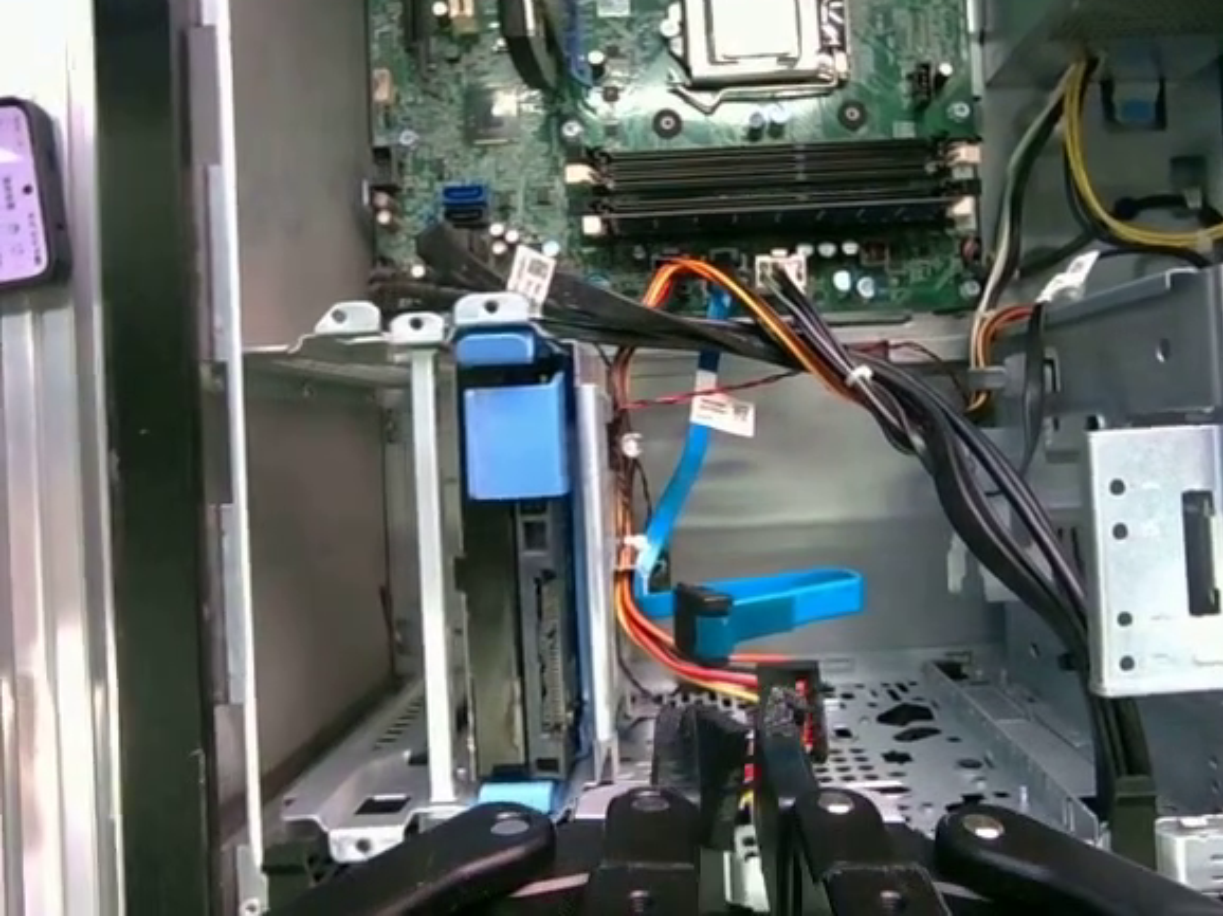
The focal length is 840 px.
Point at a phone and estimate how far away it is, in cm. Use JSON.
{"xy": [34, 244], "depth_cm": 34.2}
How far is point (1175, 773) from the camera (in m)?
0.217
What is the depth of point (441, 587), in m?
0.198
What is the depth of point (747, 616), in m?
0.215
